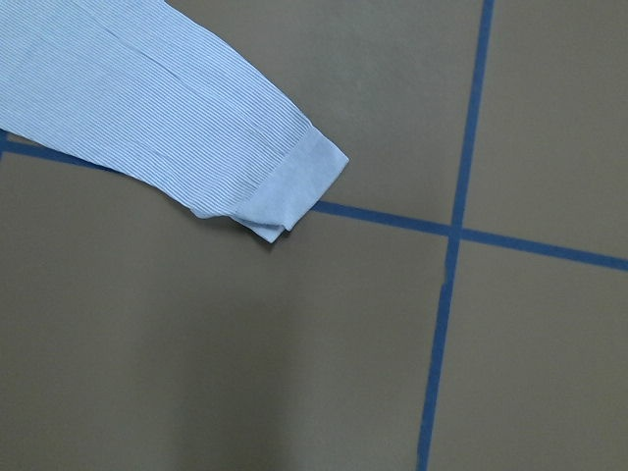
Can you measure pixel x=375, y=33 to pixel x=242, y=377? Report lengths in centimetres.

32.4 centimetres

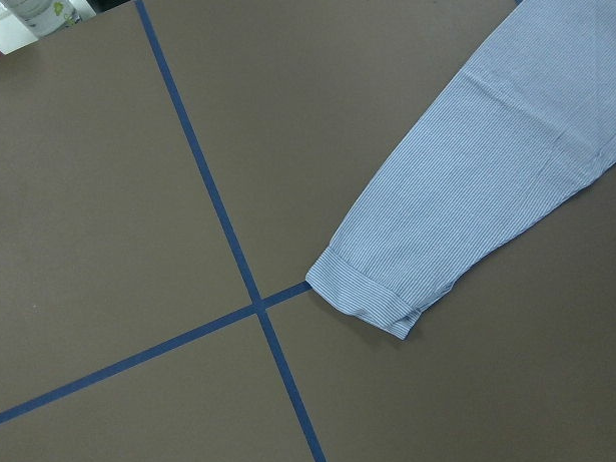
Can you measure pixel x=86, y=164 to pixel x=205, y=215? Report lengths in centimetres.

15.2 centimetres

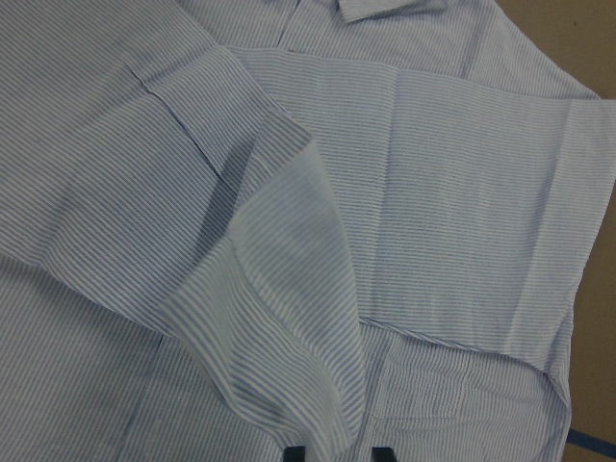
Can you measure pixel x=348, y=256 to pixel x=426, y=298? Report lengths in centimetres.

7.8 centimetres

